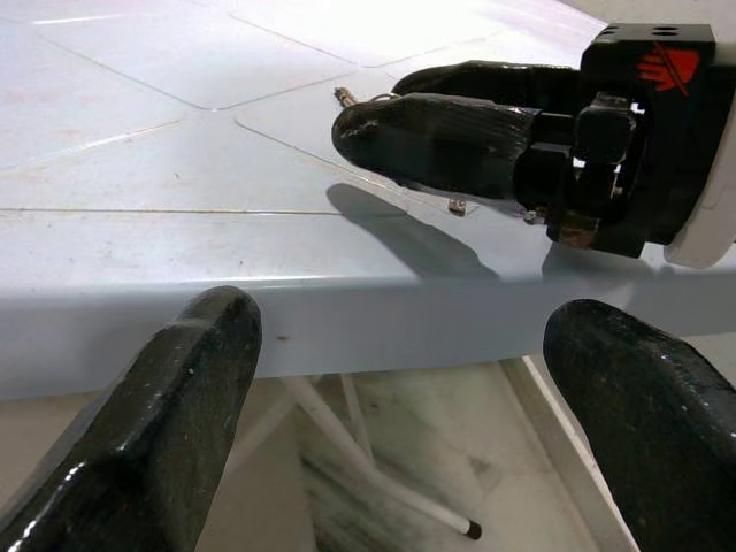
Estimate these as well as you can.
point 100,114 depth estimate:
6.9 inches
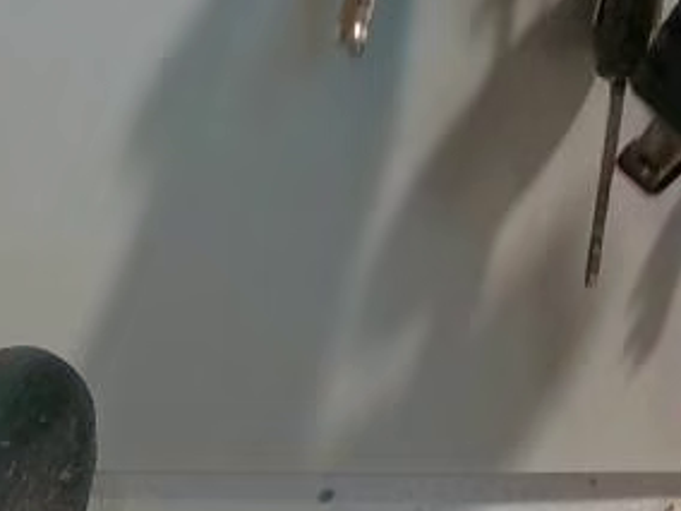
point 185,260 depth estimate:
8.3 inches
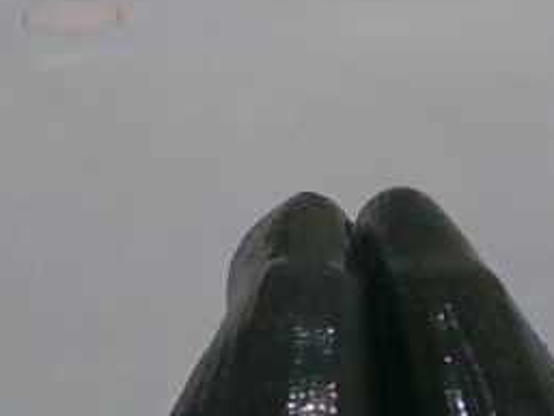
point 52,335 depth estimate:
8.7 inches
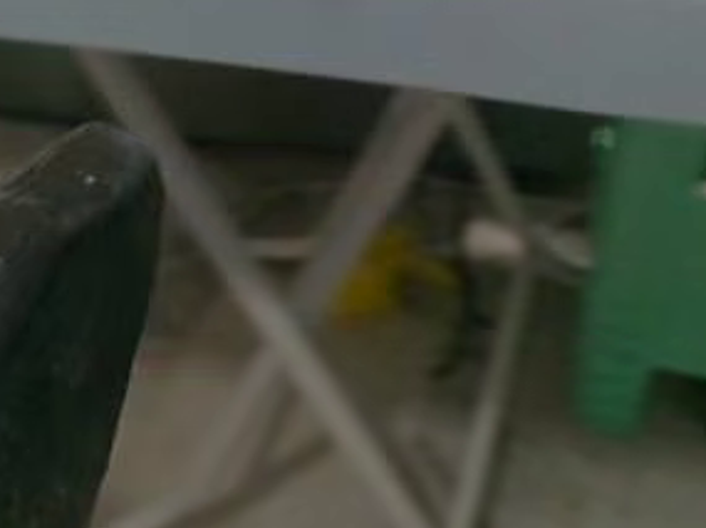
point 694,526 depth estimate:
38.8 inches
